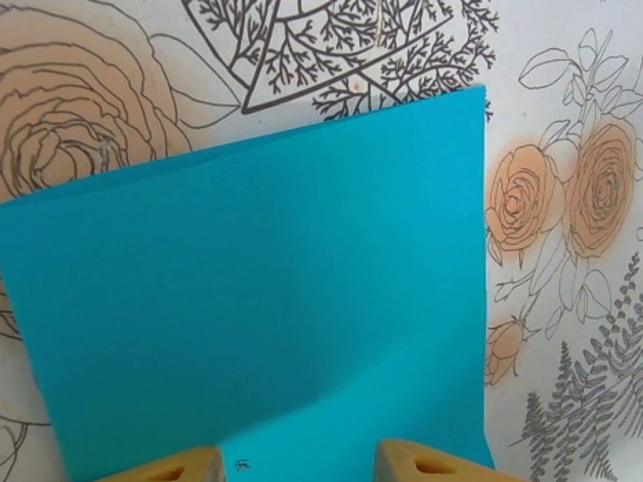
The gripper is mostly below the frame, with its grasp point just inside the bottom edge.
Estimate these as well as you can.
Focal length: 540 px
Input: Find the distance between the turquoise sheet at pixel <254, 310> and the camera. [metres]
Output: 0.090 m.
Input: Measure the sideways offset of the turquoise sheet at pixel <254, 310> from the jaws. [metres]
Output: 0.008 m left.
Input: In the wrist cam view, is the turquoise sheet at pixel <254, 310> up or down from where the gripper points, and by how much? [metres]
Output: 0.026 m up.
